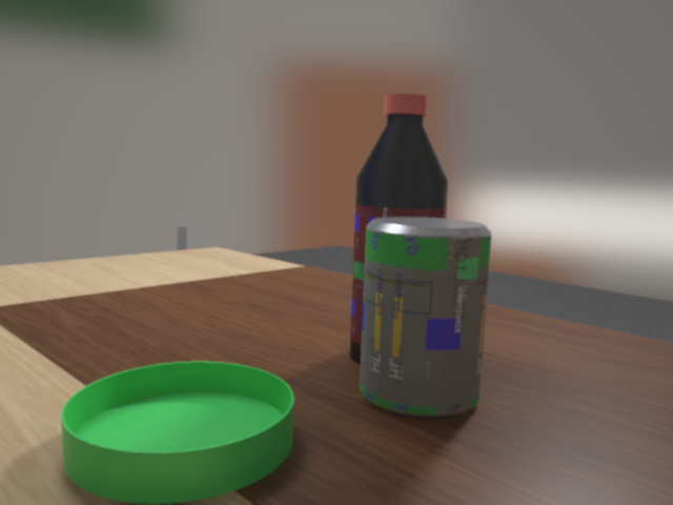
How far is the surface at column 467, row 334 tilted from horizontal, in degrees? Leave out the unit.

90

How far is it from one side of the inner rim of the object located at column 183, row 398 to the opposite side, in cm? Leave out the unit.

11

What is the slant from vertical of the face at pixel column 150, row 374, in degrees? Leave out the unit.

0

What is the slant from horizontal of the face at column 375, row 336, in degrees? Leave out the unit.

90

